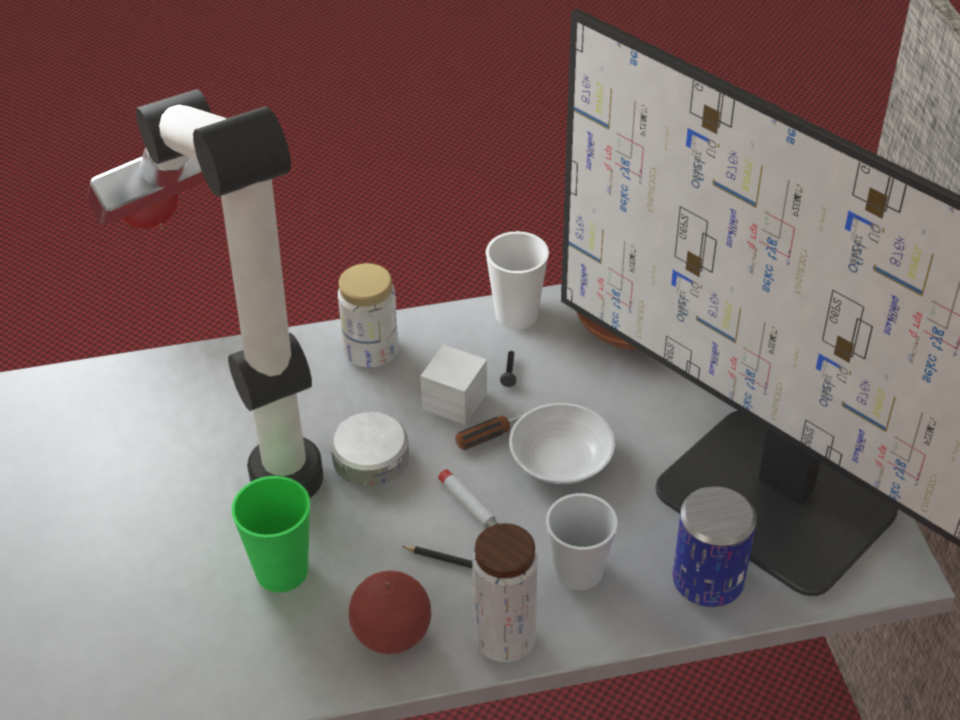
(1) Give me the direct distance from the can seen at (713,546) to the cup seen at (270,516). In m, please.
Solution: 0.45 meters.
(2) Can you estimate how far point (215,333) is from the bowl seen at (562,443)? In m, please.
Solution: 1.27 meters.
(3) farther from camera: point (649,345) or the jar seen at (505,592)?
Solution: Point (649,345).
(4) I want the depth gap: how far behind the can seen at (713,546) is point (215,333)? In m, please.
Solution: 1.35 meters.
(5) What's the camera depth reading for the bowl seen at (562,443)? In m, please.
Solution: 1.70 meters.
(6) At what distance from the camera does the cup seen at (270,516) appear? In m, please.
Solution: 1.57 meters.
